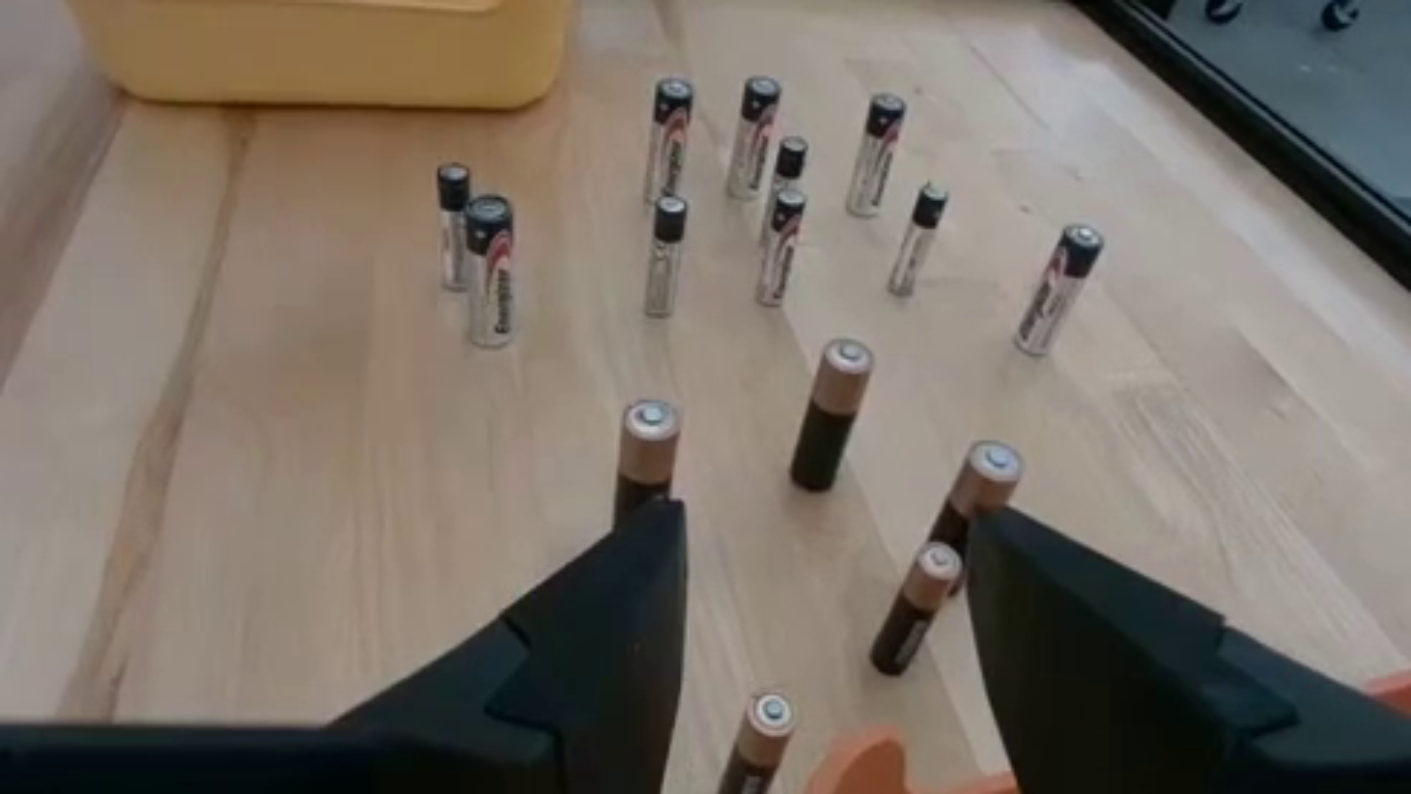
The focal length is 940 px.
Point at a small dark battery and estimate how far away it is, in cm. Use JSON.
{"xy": [934, 569], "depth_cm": 20.0}
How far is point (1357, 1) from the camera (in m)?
2.978
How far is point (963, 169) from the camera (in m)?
0.415
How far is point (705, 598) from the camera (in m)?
0.232
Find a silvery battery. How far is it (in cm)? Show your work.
Pixel: (885, 108)
Edge pixels: (859, 216), (892, 93)
Apparent size = sqrt((892 - 859)^2 + (216 - 93)^2) = 127 px
Actual size ≈ 5.0 cm
Depth = focal length * actual size / apparent size = 940 * 5.0 / 127 = 37.0 cm
